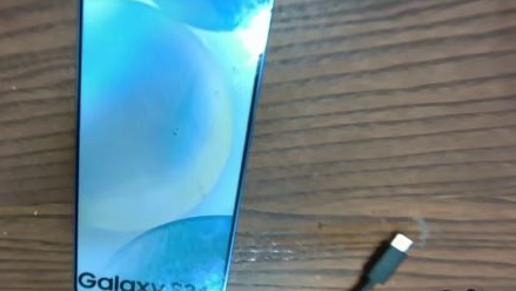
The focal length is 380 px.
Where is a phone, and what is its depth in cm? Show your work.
Location: (174, 31)
Opposite edges: (78, 142), (247, 147)
Apparent size = √((247 - 78)² + (147 - 142)²) = 169 px
Real size ≈ 7.4 cm
Distance = focal length × real size / apparent size = 380 × 7.4 / 169 = 16.6 cm
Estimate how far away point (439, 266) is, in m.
0.202
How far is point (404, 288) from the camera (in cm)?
20.6
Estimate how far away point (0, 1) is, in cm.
15.5
